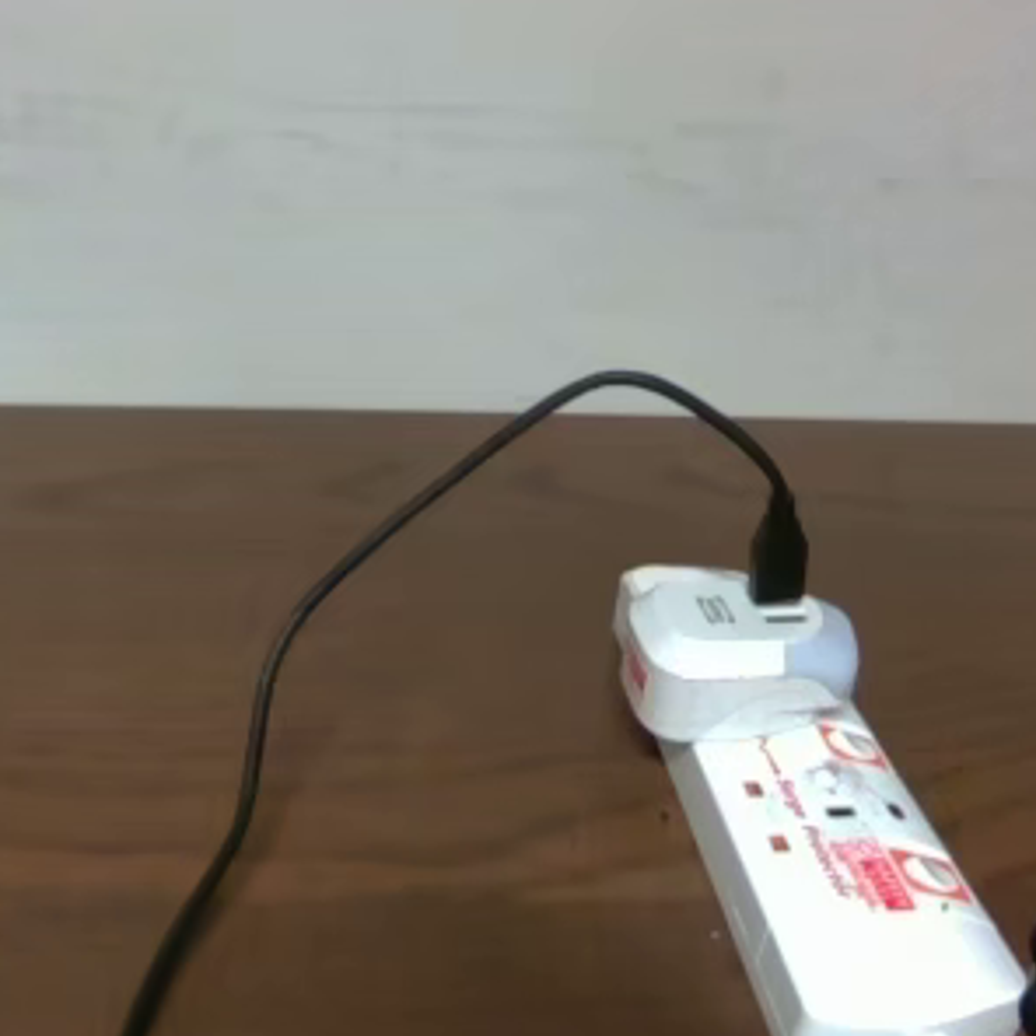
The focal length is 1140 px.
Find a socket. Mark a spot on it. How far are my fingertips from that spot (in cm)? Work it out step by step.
Where the fingertips would meet: pixel (445, 996), depth ≈ 9.5 cm
Socket: pixel (827, 873), depth ≈ 29.6 cm
Ahead = object depth − fingertip depth = 29.6 − 9.5 = 20.1 cm
Right of the fingertips ≈ 9.9 cm
Down from the fingertips ≈ 4.2 cm
Distance = √(ahead² + right² + down²) = √(20.1² + 9.9² + 4.2²) = 22.8 cm
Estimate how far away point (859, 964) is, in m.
0.27
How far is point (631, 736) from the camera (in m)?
0.39
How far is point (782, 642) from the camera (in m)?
0.34
